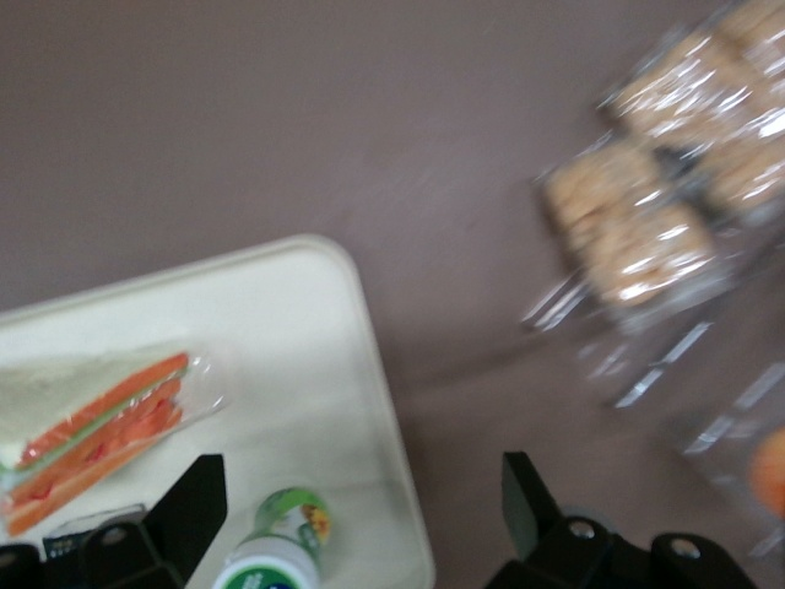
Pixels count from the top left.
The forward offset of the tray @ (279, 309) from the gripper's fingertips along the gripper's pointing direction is 17 cm.
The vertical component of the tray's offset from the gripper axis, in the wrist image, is 2 cm up.
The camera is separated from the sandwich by 24 cm.
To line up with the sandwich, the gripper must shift left.
